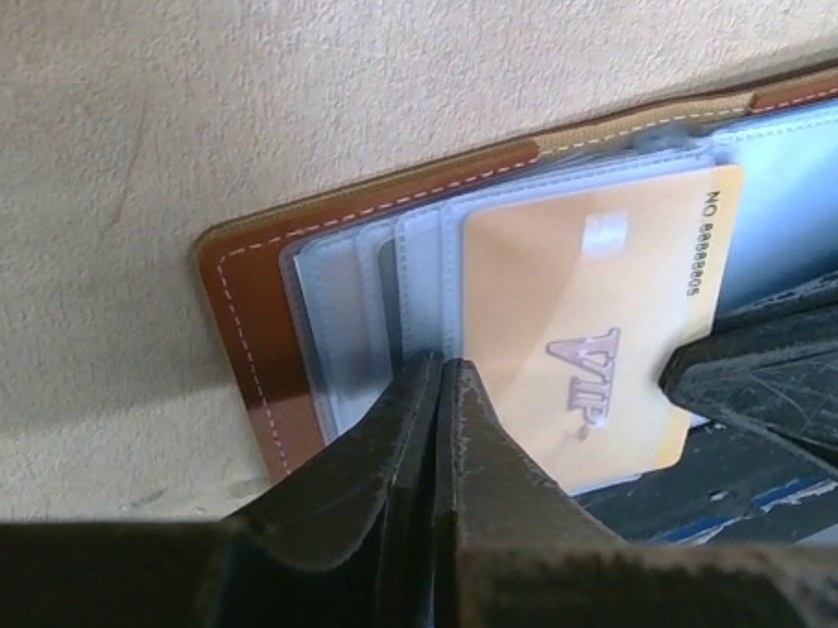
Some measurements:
**Which piece, right or left, would the wallet at [831, 132] land in if the picture were sliced top to bottom at a point between the wallet at [831, 132] and the tan credit card at [593, 263]?
a: right
b: left**
a: right

**Scanning the gripper right-to-left across the camera view, does it line up with the wallet at [831, 132] before or after crossing where it is now?
a: before
b: after**
a: before

